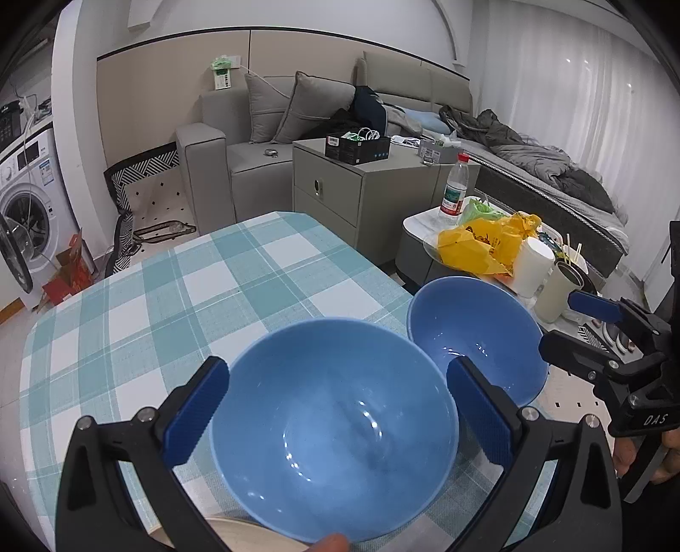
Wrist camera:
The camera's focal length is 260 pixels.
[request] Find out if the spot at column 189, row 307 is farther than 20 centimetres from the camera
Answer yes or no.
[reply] Yes
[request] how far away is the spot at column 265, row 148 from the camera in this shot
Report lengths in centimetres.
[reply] Approx. 125.8 centimetres
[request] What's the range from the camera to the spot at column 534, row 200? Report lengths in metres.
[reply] Approx. 1.101 metres
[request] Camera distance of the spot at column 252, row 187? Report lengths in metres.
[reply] Approx. 1.083 metres
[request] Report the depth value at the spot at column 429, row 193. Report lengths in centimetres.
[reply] Approx. 86.9 centimetres
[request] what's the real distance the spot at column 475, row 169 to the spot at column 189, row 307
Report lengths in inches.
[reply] Approx. 46.8 inches
